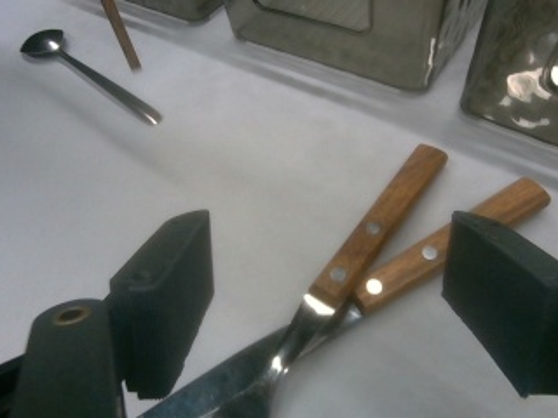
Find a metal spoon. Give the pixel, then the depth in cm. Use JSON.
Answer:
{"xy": [91, 74], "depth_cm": 28.4}

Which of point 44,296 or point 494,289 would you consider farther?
point 44,296

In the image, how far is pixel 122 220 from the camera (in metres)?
0.205

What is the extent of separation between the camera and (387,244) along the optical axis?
0.171 m

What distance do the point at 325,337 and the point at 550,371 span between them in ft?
0.297

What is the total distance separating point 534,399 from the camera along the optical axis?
0.413 ft

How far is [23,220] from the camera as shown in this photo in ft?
0.714

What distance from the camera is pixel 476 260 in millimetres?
85

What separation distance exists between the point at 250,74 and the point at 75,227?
0.143m

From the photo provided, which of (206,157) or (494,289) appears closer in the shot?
(494,289)

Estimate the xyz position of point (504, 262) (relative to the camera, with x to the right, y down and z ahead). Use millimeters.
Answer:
(46, 11, 75)

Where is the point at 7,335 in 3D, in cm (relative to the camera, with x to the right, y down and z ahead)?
(-12.5, 5.9, 17.9)

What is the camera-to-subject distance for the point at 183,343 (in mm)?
80

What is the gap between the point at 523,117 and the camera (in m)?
0.181

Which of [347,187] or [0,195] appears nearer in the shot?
[347,187]

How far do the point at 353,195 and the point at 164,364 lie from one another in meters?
0.136

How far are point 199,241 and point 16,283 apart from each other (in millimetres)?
159

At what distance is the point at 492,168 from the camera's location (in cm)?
18.3
